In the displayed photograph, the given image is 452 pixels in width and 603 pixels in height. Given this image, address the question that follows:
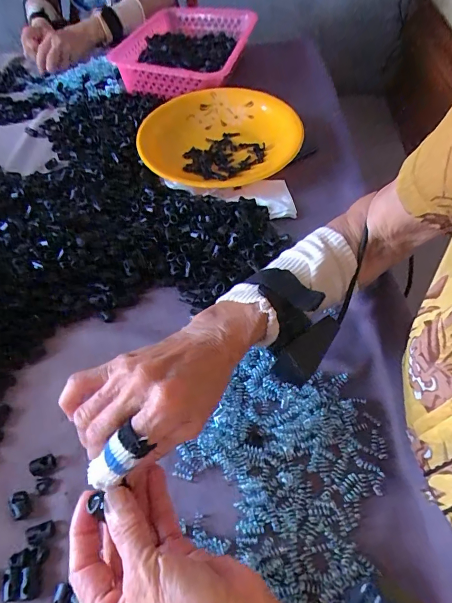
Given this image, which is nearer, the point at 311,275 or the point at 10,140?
the point at 311,275

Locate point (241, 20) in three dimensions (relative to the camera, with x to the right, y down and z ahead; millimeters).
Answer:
(34, -606, 835)

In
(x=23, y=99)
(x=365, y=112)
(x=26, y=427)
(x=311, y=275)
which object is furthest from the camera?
(x=365, y=112)

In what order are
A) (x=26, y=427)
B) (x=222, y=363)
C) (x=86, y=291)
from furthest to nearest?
1. (x=86, y=291)
2. (x=26, y=427)
3. (x=222, y=363)

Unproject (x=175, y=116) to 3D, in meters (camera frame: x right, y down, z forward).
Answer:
(-0.083, -0.304, 0.635)

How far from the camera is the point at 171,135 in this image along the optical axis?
2.009ft

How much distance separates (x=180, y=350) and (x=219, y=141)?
467 millimetres

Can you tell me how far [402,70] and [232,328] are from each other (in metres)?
1.666

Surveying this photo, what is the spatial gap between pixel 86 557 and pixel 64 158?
1.898 ft

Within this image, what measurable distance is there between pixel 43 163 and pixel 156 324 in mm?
383

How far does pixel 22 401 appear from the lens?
0.376 m

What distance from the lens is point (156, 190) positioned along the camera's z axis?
21.33 inches

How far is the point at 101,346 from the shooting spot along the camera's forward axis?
1.355 feet

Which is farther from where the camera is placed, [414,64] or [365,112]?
[365,112]

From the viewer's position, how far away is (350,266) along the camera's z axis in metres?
0.351

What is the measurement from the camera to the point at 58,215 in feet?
1.572

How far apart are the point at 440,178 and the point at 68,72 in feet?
2.552

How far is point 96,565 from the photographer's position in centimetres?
22.9

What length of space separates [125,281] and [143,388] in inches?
9.04

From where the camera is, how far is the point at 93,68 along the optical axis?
0.768 meters

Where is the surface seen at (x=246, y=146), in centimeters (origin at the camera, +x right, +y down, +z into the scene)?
(3.3, -24.6, 61.6)

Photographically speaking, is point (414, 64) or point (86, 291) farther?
point (414, 64)

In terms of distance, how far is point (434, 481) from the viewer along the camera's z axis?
25.9cm
